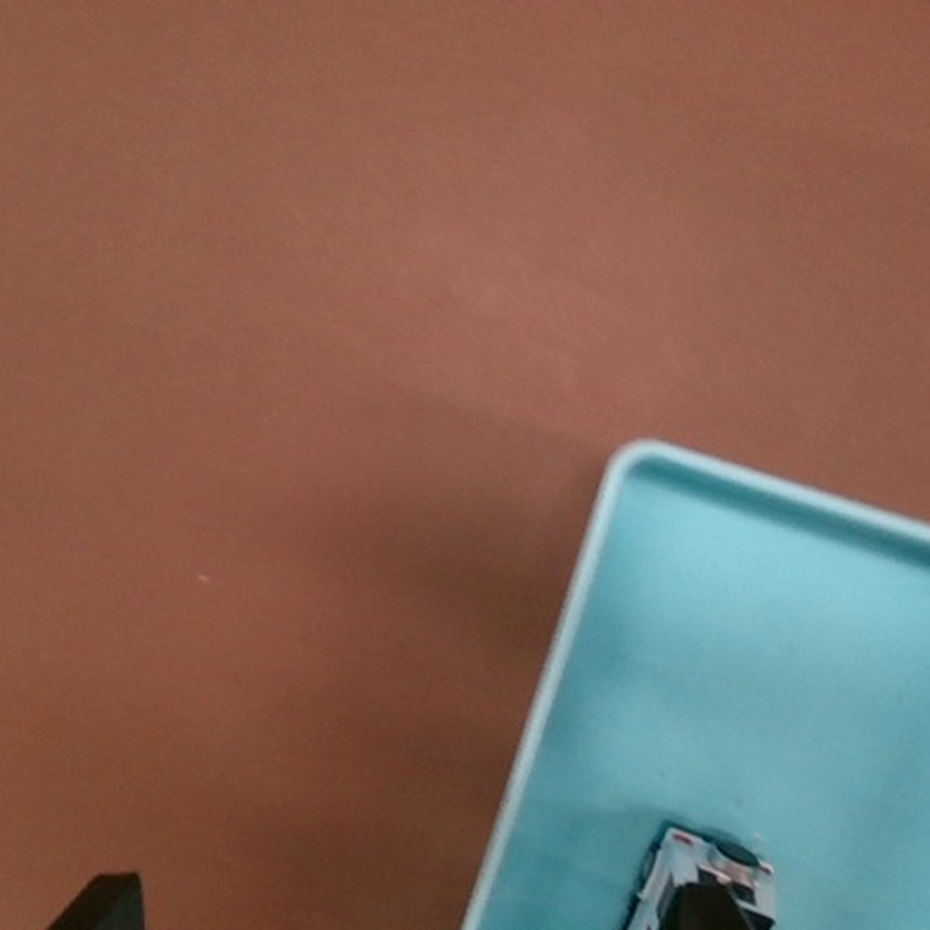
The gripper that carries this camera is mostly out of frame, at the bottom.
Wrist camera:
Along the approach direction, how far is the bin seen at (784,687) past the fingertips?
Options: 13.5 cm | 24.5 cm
24.5 cm
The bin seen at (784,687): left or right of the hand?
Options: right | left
right
